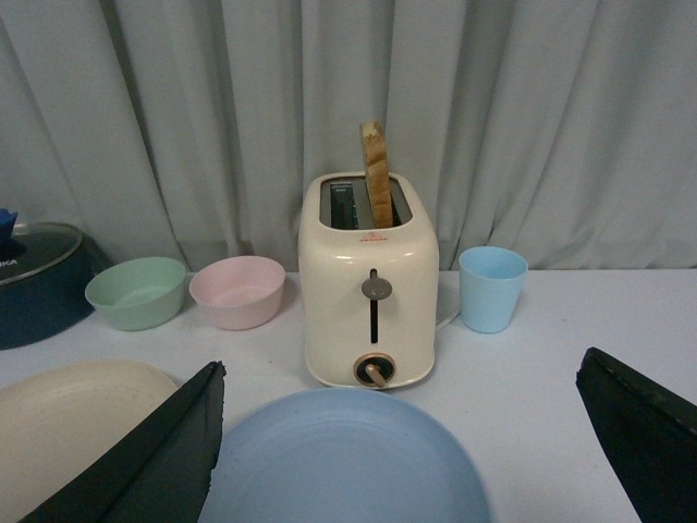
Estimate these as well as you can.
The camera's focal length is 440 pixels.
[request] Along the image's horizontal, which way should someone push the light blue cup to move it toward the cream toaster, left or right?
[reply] Left
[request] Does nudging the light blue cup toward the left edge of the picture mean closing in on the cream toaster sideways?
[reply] Yes
